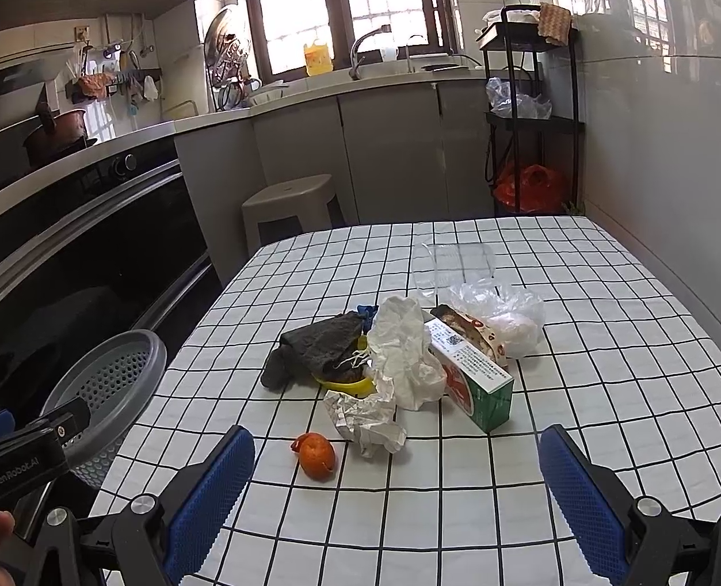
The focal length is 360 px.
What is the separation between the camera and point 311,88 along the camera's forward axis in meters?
1.631

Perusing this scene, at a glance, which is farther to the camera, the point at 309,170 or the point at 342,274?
the point at 309,170

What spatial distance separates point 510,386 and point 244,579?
0.243m

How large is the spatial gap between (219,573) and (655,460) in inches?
13.60

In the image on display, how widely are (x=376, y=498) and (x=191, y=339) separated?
0.370 m

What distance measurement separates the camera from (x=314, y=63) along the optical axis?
161.3cm

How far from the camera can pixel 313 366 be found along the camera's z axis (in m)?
0.314

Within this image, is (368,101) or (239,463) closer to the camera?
(239,463)

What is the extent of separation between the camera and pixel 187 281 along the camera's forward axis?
89.3cm

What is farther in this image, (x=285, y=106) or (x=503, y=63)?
(x=285, y=106)

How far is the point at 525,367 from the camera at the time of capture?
1.004 ft

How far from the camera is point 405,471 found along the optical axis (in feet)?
0.782

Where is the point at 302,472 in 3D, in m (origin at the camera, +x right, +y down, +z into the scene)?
(-0.050, 0.142, 0.255)

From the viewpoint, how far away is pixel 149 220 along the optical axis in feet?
2.463

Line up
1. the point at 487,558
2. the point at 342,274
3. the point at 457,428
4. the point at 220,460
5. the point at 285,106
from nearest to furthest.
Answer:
the point at 220,460 < the point at 487,558 < the point at 457,428 < the point at 342,274 < the point at 285,106

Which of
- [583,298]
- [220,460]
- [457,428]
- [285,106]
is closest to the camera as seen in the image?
[220,460]

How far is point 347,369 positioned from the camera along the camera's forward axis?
324 mm

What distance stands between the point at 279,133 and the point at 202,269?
63.7 centimetres

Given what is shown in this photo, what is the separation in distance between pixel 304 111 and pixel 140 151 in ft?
2.252

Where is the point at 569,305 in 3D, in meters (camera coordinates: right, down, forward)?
(0.248, 0.009, 0.370)

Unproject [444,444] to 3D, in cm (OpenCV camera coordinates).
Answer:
(6.5, 11.8, 25.3)

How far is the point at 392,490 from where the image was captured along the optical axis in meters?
0.226

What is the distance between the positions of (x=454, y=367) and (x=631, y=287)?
322 mm
